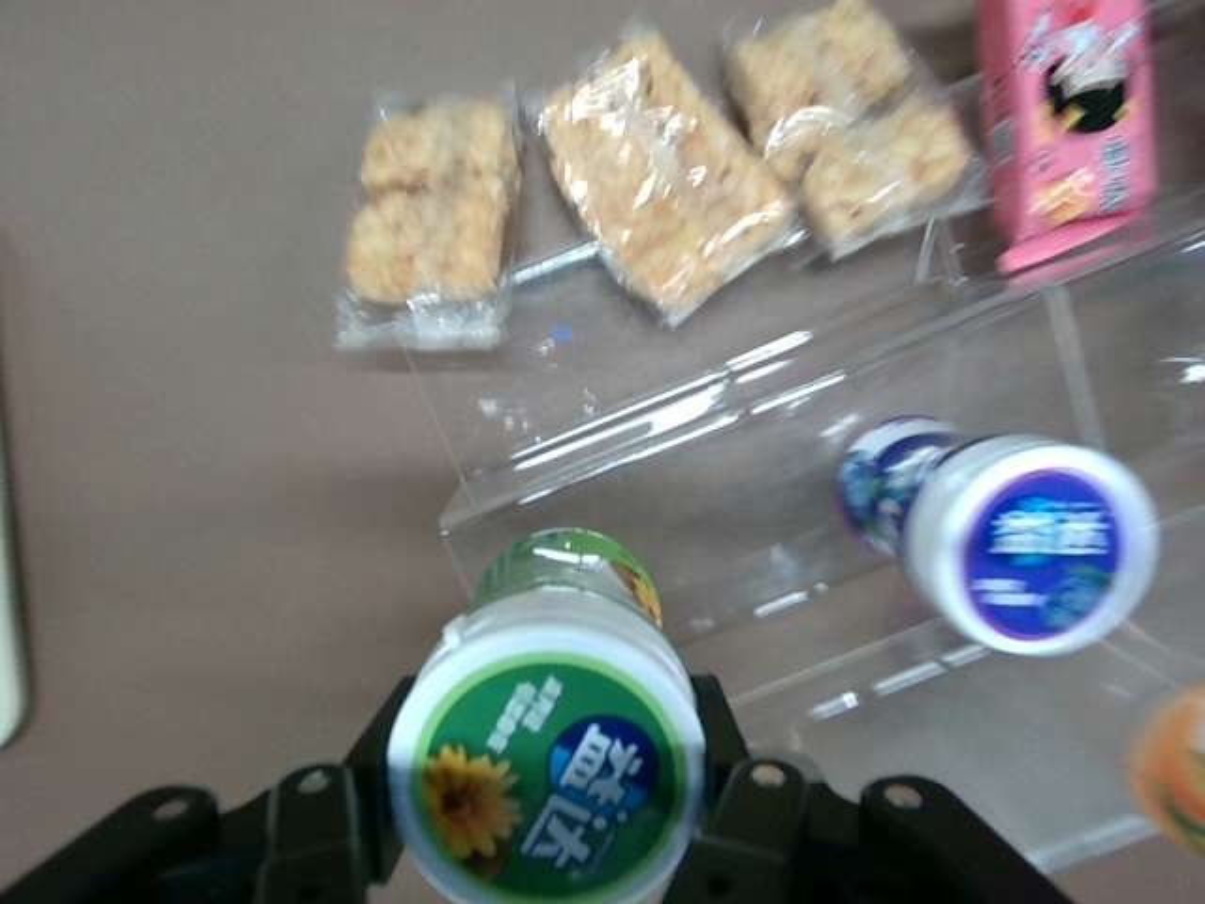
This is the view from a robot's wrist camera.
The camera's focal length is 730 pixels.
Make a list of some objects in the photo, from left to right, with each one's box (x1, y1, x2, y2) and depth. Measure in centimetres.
1. packaged rice cracker: [335, 90, 522, 350]; 28.2 cm
2. clear acrylic display rack: [410, 0, 1205, 870]; 26.3 cm
3. packaged rice cracker: [531, 26, 800, 328]; 28.9 cm
4. packaged rice cracker: [725, 0, 987, 258]; 28.5 cm
5. pink snack box: [977, 0, 1158, 271]; 26.3 cm

